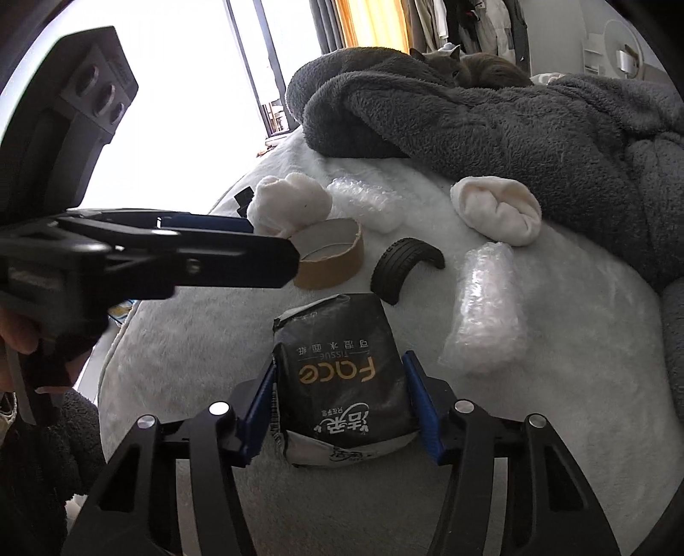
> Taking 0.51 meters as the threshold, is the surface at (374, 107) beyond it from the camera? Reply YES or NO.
NO
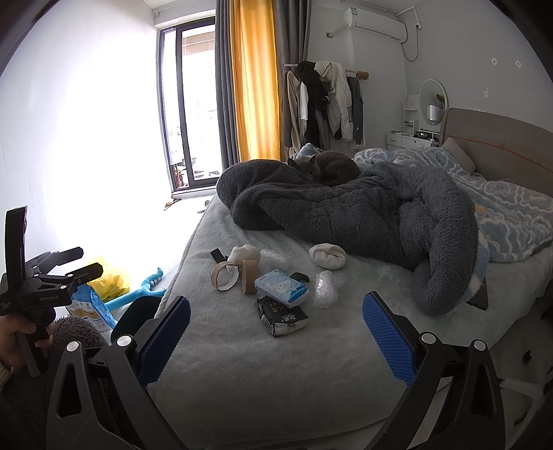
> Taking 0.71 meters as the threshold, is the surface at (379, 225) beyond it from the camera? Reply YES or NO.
NO
